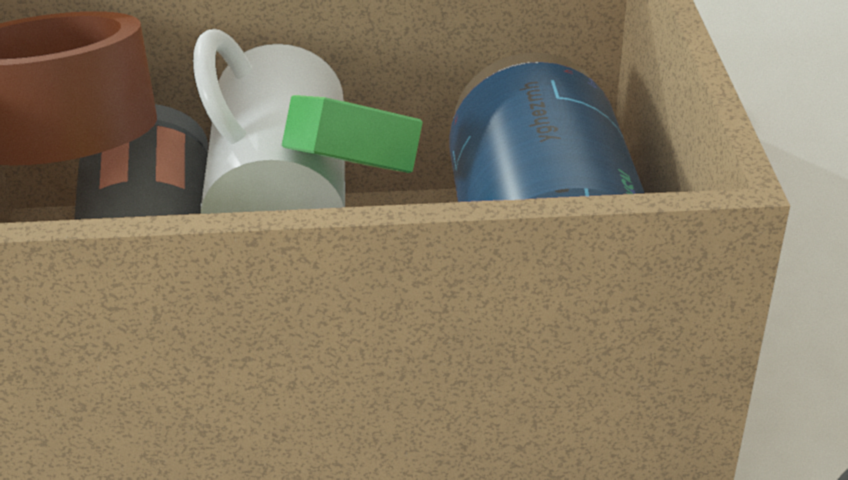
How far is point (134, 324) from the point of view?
49.2 cm

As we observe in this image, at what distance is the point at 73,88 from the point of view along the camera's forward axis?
0.582 m

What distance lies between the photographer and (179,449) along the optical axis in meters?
0.536

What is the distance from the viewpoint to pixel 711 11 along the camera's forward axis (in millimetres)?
944

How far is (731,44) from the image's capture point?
35.66 inches

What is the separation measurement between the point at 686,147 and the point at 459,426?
165mm

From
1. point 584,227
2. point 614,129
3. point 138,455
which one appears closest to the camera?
point 584,227

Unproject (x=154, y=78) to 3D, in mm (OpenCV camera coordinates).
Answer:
(-150, -90, 709)

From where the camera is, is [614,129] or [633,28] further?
[633,28]

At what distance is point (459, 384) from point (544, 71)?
0.611 feet

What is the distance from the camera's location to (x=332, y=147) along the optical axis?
1.866 feet

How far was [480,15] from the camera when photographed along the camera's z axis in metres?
0.697

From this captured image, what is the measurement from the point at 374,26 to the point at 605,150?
0.582 feet

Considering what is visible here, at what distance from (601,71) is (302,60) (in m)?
0.174

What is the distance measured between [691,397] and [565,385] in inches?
2.16

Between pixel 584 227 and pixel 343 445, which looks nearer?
pixel 584 227

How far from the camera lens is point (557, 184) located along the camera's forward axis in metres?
0.547

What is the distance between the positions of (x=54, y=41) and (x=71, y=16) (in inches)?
0.65

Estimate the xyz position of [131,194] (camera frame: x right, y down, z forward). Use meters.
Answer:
(-0.143, -0.022, 0.622)

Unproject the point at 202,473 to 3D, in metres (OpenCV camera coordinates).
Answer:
(-0.095, 0.100, 0.546)

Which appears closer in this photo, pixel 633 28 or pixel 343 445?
pixel 343 445

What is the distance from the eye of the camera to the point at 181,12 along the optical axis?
2.248ft

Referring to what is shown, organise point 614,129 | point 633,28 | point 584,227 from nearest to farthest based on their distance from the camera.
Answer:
1. point 584,227
2. point 614,129
3. point 633,28
